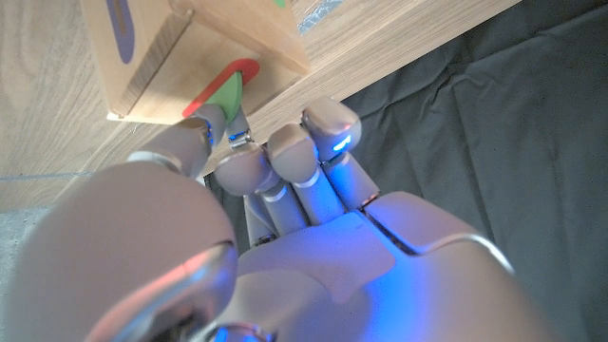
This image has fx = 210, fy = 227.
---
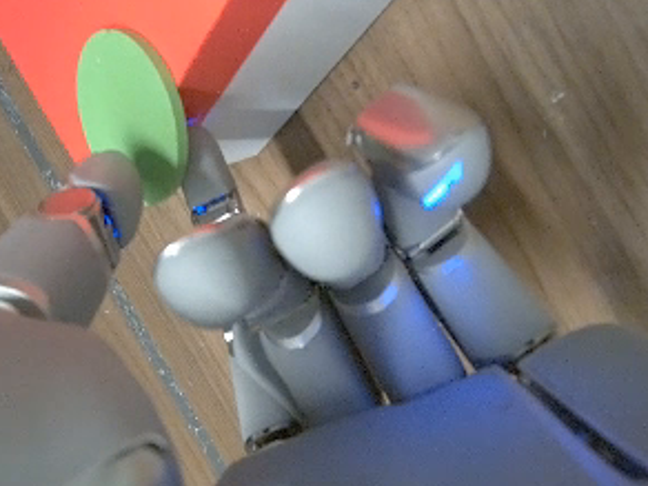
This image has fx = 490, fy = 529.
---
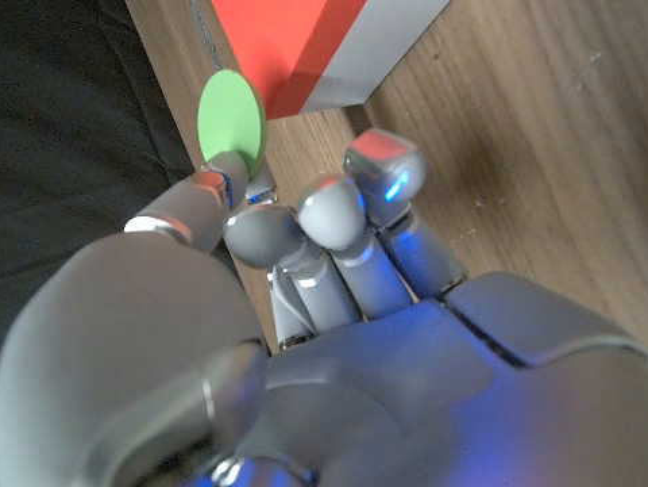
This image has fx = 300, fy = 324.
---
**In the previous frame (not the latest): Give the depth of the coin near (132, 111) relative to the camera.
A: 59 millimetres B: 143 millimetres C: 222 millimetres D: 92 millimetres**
B

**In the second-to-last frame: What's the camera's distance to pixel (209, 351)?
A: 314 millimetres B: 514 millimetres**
A

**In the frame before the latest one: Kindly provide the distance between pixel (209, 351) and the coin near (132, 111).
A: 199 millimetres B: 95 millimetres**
A

